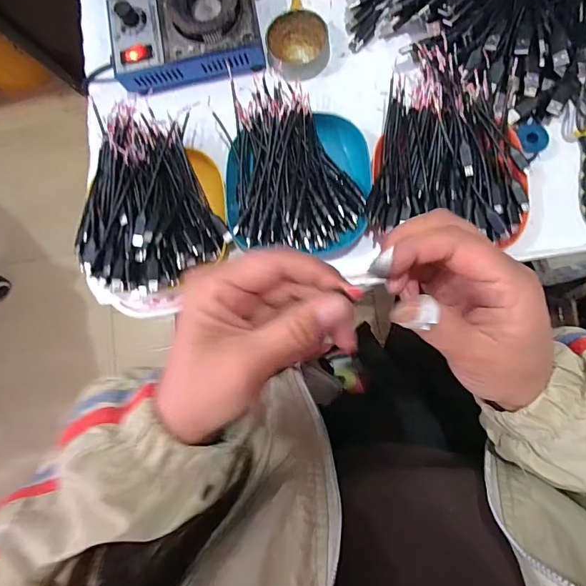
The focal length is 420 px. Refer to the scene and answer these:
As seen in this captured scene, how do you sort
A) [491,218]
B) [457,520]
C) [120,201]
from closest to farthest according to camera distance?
[457,520] → [491,218] → [120,201]

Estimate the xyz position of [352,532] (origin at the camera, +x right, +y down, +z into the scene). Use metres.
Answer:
(0.034, 0.126, 0.234)

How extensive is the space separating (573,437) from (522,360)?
54 millimetres

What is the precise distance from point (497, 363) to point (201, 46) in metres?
0.389

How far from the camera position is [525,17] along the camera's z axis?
35.0 centimetres

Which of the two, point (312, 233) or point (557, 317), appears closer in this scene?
point (312, 233)

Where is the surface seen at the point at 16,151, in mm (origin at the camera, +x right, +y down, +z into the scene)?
(-702, -369, 1104)

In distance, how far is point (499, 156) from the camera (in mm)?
354

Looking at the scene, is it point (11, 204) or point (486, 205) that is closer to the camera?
point (486, 205)

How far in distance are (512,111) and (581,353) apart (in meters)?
0.251

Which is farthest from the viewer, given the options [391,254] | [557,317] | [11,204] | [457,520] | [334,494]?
[11,204]

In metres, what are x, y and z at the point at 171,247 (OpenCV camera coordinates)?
(-0.105, -0.042, 0.374)

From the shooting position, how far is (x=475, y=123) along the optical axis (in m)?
0.353

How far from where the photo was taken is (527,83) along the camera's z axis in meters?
0.356

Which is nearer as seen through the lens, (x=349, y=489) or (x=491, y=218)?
(x=349, y=489)

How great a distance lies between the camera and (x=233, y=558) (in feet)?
0.815

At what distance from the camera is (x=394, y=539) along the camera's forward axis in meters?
0.226

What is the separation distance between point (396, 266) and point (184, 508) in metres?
0.174

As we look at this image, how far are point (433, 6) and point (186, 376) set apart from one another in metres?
0.397

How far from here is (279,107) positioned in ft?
1.206

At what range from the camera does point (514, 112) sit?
0.372 m

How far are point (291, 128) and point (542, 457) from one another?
313mm

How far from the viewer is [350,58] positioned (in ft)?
1.371
